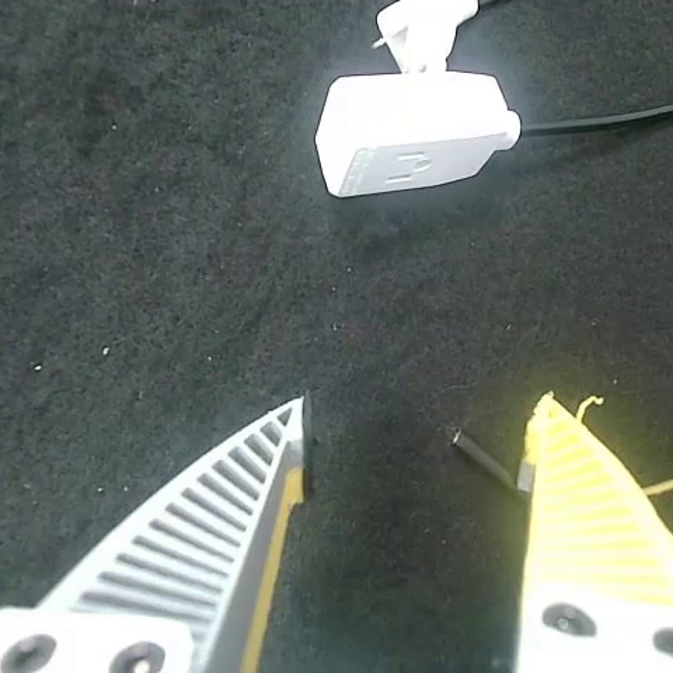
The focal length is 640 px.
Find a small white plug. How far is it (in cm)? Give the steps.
Location: (396, 132)
Edge pixels: (315, 140), (517, 116)
Size in the image = sqrt((517 - 315)^2 + (140 - 116)^2) = 203 px
Physical size: about 5.9 cm
Distance from the camera = focal length * physical size / size in the image = 640 * 5.9 / 203 = 18.6 cm
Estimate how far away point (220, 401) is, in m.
0.172
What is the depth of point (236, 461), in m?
0.105
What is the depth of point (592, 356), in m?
0.195
